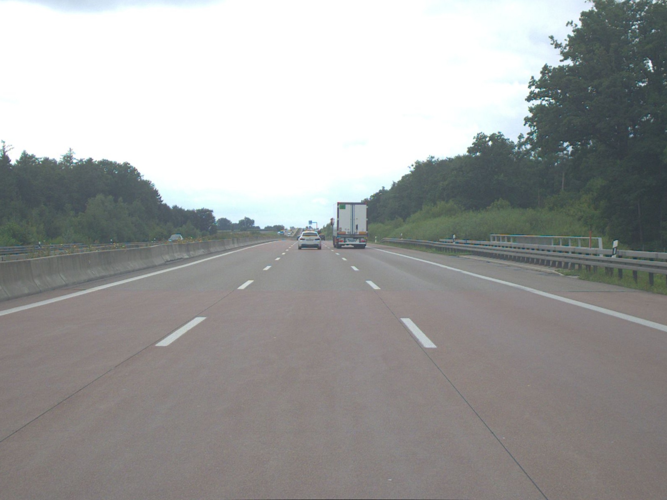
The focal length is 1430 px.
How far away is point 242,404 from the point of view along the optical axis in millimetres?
12452

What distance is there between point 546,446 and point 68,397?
15.9 ft

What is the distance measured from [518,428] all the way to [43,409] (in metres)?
4.00

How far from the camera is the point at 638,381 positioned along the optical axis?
14.3 m

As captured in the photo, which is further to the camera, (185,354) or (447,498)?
(185,354)

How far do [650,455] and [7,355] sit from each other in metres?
9.42

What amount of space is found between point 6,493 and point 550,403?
5.83 meters

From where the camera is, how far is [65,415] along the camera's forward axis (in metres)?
11.7

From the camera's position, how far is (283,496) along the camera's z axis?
8.25 m

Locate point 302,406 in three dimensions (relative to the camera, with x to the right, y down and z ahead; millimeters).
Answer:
(-265, 1346, 12415)

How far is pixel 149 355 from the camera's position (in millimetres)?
17160

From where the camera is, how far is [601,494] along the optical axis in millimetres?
8333

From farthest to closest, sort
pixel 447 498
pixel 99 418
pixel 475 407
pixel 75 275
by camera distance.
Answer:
1. pixel 75 275
2. pixel 475 407
3. pixel 99 418
4. pixel 447 498

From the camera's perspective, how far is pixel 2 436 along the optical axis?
10.5m

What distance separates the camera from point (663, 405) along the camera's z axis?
12.6 metres

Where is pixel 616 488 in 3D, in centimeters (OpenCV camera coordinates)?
(171, 143, 862)

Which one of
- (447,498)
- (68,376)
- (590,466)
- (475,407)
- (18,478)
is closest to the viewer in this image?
(447,498)

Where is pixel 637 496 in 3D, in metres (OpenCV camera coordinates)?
(1.76, 1.41, 8.25)

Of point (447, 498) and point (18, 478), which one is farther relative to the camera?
point (18, 478)

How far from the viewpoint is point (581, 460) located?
378 inches

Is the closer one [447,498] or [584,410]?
[447,498]

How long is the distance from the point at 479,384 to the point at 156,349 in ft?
17.5

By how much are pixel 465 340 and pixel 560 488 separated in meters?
11.1
